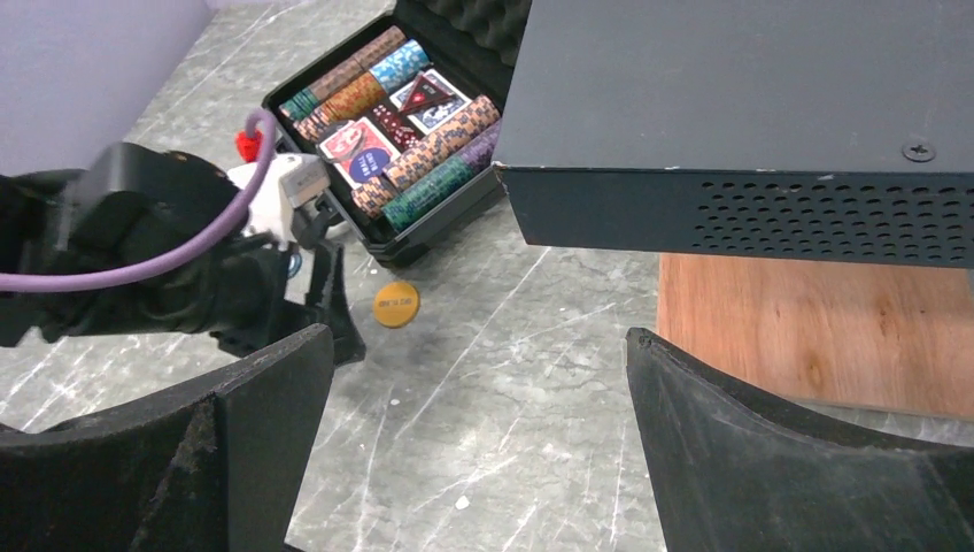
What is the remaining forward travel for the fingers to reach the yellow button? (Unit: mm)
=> approximately 218 millimeters
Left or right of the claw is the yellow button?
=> left
